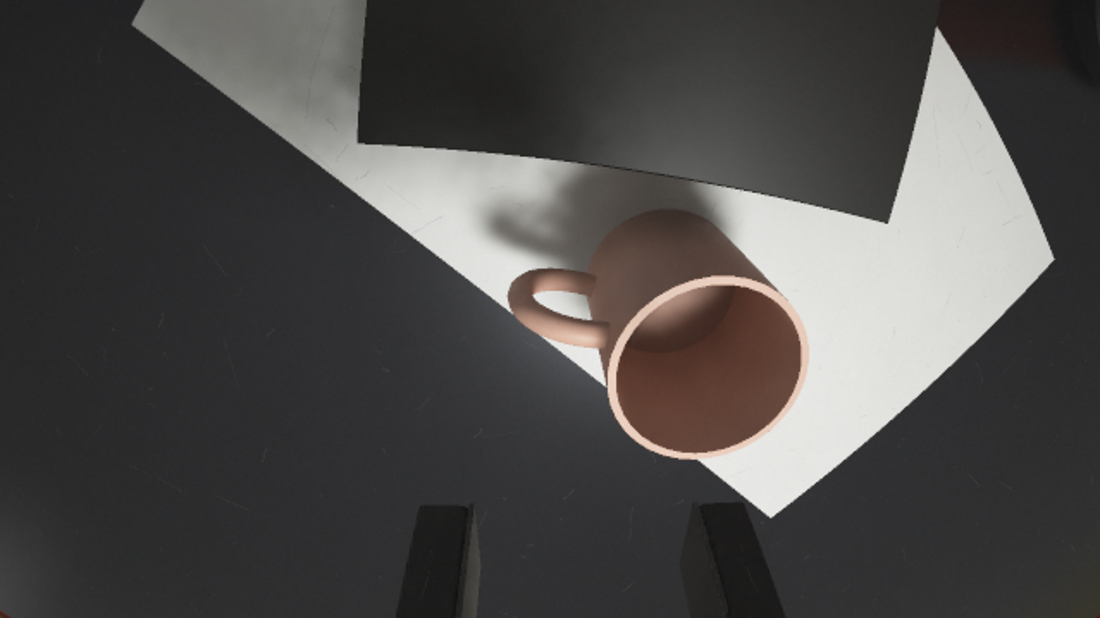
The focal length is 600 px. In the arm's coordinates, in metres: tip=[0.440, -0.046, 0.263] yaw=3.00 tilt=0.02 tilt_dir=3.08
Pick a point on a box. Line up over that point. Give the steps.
Box: pixel (661, 69)
Where the gripper would land: (554, 276)
Error right in the image ~ 0.035 m
Error up in the image ~ 0.098 m
Image right, in the arm's axes = (cos(yaw), sin(yaw)) = (cos(3.00), sin(3.00)) = (-0.990, 0.141)
Image up, in the arm's axes = (-sin(yaw), cos(yaw)) = (-0.141, -0.990)
Move = error right * image right + error up * image up = 0.035 * (-0.990, 0.141) + 0.098 * (-0.141, -0.990) = (-0.048, -0.092) m
Goal = tip + move = (0.440, -0.046) + (-0.048, -0.092) = (0.392, -0.138) m
Distance to move = sqrt((-0.048)**2 + (-0.092)**2) = 0.104 m
Already lined up (within 0.02 m)? 0.104 >= 0.02, so no
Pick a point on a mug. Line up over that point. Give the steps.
Mug: pixel (689, 346)
Where the gripper would land: (554, 276)
Error right in the image ~ 0.068 m
Error up in the image ~ -0.036 m
Image right, in the arm's axes = (cos(yaw), sin(yaw)) = (cos(3.00), sin(3.00)) = (-0.990, 0.141)
Image up, in the arm's axes = (-sin(yaw), cos(yaw)) = (-0.141, -0.990)
Move = error right * image right + error up * image up = 0.068 * (-0.990, 0.141) + (-0.036) * (-0.141, -0.990) = (-0.062, 0.045) m
Goal = tip + move = (0.440, -0.046) + (-0.062, 0.045) = (0.378, -0.001) m
Distance to move = sqrt((-0.062)**2 + 0.045**2) = 0.077 m
Already lined up (within 0.02 m)? 0.077 >= 0.02, so no
